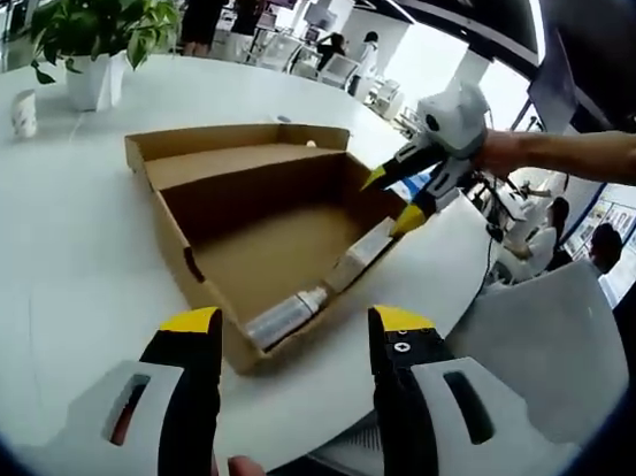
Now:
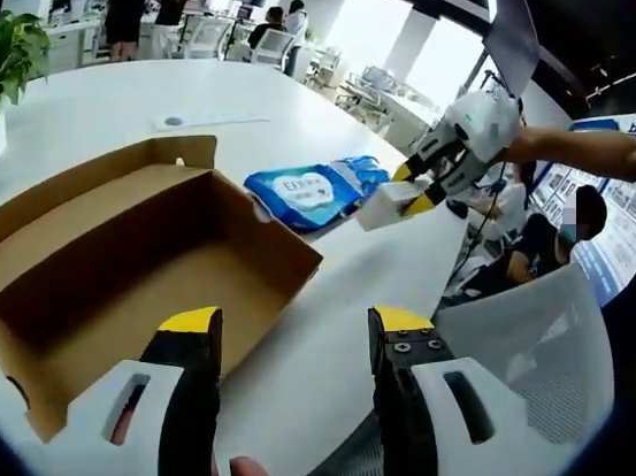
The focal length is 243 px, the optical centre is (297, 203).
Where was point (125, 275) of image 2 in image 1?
[266, 213]
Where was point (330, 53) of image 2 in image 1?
[388, 85]
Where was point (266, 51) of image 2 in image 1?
[331, 74]
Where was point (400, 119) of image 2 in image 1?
hidden
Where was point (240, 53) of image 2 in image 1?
[306, 73]
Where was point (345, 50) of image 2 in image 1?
[402, 83]
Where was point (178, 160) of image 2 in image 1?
[310, 142]
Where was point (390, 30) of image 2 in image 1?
[446, 68]
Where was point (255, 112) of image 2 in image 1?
[341, 126]
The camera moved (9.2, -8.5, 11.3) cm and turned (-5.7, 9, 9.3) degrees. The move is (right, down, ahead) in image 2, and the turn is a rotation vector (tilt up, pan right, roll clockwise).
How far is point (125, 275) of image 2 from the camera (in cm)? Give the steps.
Same point in image 1: (266, 213)
Lens distortion: too large to triangulate
Estimated depth ≈ 20.5 cm
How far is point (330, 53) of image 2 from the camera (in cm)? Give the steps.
Same point in image 1: (388, 85)
Lens distortion: too large to triangulate
Estimated depth ≈ 412.9 cm
